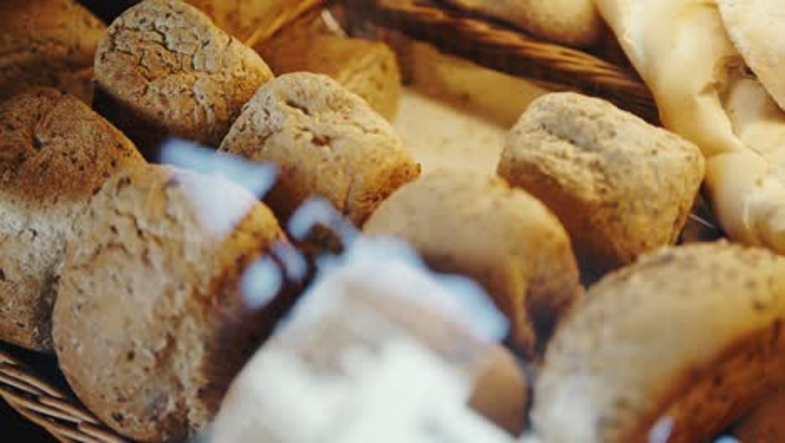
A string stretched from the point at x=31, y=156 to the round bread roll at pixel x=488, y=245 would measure 22.9 cm.
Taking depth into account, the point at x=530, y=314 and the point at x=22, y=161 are 24.7 cm apart.
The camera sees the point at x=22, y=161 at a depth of 60.3 cm.
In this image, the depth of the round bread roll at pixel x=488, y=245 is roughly 50.7 cm.
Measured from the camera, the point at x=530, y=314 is 52.8 cm away.
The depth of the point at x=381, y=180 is 57.8 cm.
